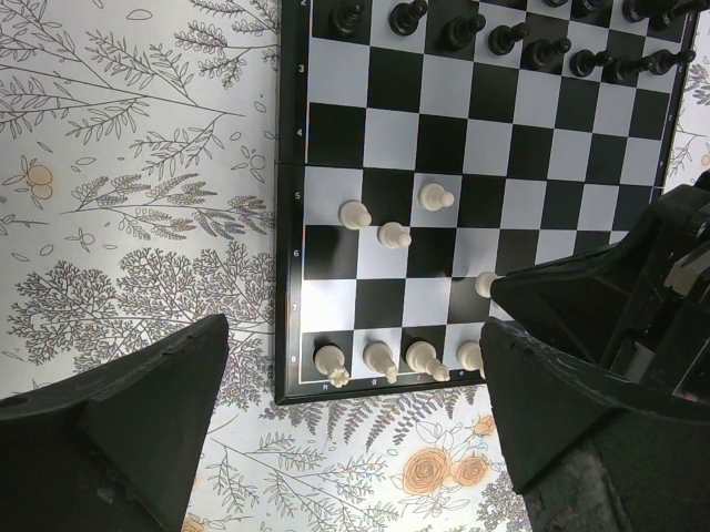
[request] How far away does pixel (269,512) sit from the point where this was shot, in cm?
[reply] Approximately 29.3 centimetres.
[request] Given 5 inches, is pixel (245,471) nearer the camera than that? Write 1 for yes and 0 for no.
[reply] 0
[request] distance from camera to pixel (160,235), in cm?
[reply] Approximately 23.4 centimetres.
